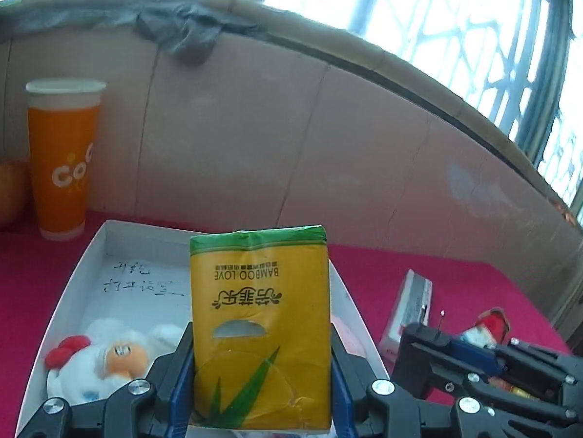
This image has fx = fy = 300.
Q1. Would shifting the yellow-and-green tissue pack a little to the left in the picture bring it closer to the white plush chicken there?
a: yes
b: no
A1. a

Q2. If a cloth is pulled across the picture starting from the right edge, which gets covered first: the white plush chicken or the yellow-and-green tissue pack?
a: the yellow-and-green tissue pack
b: the white plush chicken
A2. a

